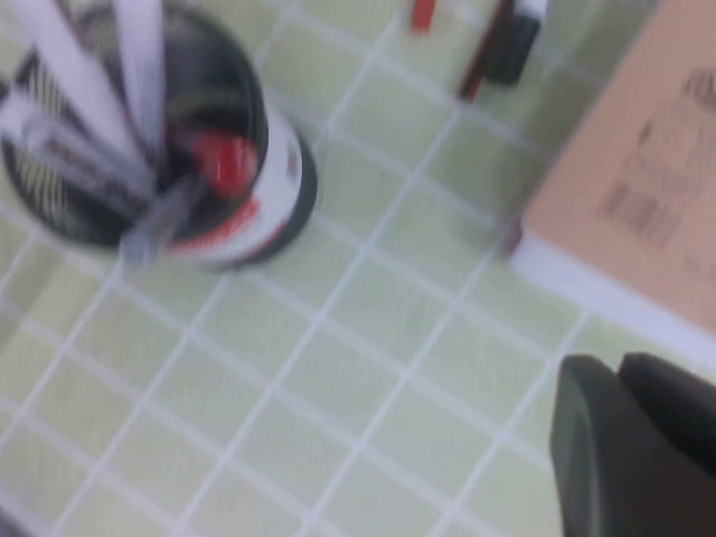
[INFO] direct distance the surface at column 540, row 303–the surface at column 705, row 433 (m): 0.210
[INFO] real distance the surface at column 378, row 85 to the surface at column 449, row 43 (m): 0.037
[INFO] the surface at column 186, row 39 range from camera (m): 0.232
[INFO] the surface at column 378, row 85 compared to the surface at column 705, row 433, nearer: surface at column 705, row 433
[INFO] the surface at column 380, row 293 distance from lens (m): 0.303
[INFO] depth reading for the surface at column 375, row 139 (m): 0.310
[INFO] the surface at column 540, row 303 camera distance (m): 0.291
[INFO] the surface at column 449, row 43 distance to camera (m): 0.308
